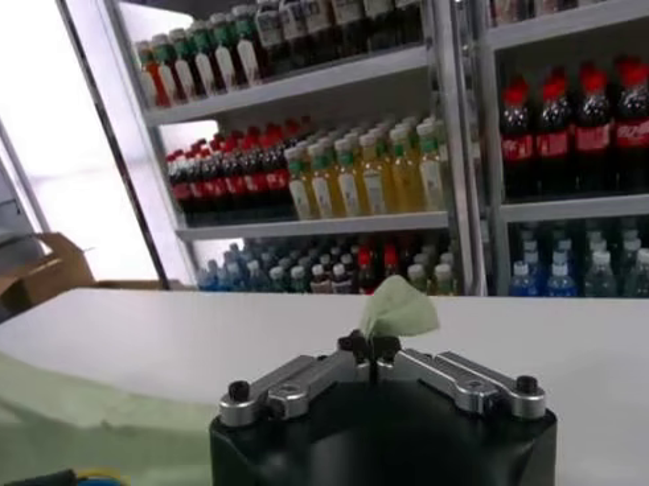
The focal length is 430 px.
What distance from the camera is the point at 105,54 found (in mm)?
2089

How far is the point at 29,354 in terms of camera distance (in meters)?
0.613

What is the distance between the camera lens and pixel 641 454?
254 mm

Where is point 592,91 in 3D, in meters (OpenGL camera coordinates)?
(0.517, 0.291, -0.791)

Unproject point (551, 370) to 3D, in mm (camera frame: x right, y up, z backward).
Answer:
(187, -104, -339)

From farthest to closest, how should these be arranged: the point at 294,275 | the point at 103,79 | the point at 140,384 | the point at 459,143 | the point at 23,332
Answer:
1. the point at 103,79
2. the point at 294,275
3. the point at 459,143
4. the point at 23,332
5. the point at 140,384

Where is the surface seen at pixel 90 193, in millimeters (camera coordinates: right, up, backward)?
(-1316, 280, -2544)

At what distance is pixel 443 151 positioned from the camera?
2.751 ft

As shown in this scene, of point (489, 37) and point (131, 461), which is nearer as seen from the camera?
point (131, 461)

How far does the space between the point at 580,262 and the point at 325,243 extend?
73.8 centimetres

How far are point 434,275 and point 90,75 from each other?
1065mm

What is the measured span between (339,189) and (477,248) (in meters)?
0.399

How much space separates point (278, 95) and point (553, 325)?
0.892 m

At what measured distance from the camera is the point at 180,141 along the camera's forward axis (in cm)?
207.7

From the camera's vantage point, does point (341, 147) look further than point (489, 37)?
Yes

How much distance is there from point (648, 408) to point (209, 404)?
1.170 ft

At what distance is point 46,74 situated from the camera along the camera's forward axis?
2.325 meters

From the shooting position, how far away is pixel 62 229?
9.147 feet

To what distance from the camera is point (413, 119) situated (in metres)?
1.081

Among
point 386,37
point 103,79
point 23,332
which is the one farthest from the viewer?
point 103,79

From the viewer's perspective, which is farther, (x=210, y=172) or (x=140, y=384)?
(x=210, y=172)

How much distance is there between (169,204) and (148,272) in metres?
0.540

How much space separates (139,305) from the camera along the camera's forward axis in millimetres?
687
